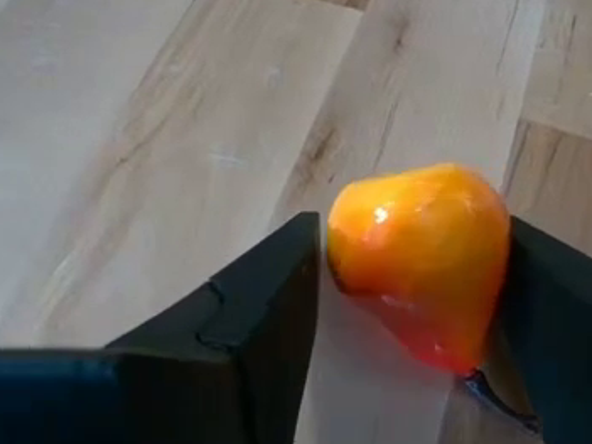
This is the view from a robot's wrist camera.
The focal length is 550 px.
**How wide is the orange fruit seen at (415, 220), for grasping purposes?
A: 2.3 inches
B: 1.2 inches
C: 4.5 inches
D: 0.6 inches**
B

**From this vantage point, how far off is the orange fruit seen at (415, 220)?
A: 3.3 inches
B: 0.7 inches
C: 1.5 inches
D: 7.2 inches**
A

